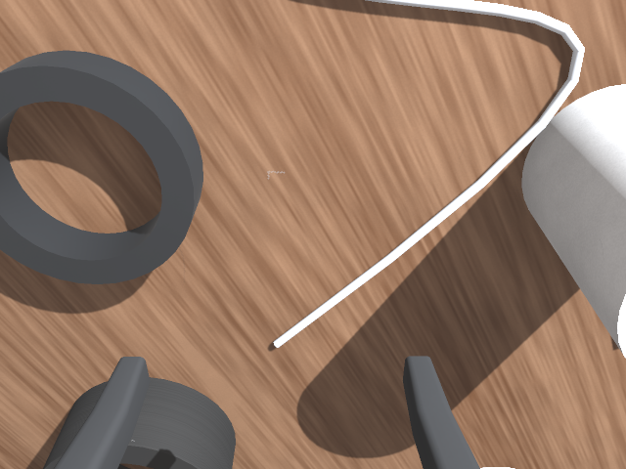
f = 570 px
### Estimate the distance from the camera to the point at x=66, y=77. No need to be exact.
approximately 220 mm

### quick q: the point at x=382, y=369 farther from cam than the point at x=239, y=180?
yes

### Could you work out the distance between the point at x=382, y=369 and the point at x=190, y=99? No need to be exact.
approximately 188 mm

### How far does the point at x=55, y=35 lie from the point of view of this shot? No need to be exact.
approximately 235 mm

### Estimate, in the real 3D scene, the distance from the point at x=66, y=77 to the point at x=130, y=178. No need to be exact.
approximately 60 mm

